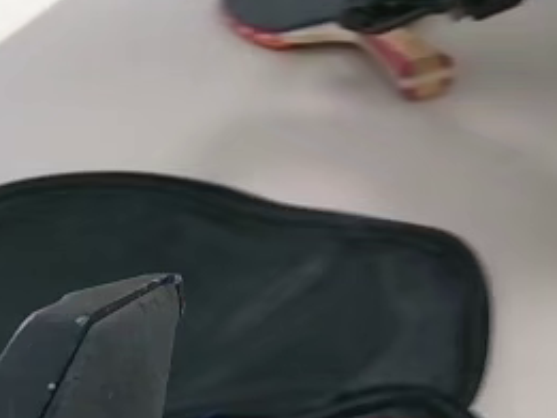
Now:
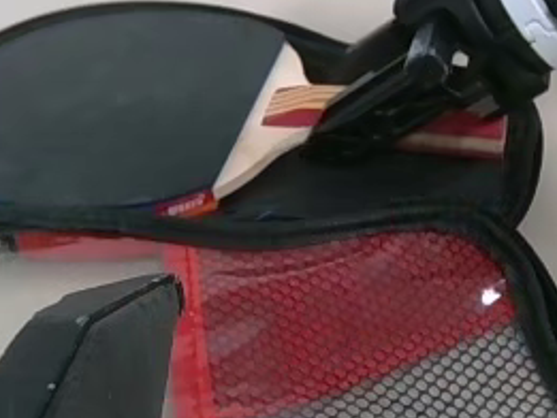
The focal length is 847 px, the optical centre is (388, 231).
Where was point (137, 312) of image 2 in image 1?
on the gripper
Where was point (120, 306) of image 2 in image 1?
on the gripper
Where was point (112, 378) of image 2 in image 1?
on the gripper
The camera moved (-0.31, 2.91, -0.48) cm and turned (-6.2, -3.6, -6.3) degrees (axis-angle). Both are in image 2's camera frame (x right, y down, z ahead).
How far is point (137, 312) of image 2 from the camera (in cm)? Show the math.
Match in image 1: it moves with the camera, so can't triangulate
Depth ≈ 8.9 cm
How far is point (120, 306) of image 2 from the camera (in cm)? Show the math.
Match in image 1: it moves with the camera, so can't triangulate
Depth ≈ 8.6 cm
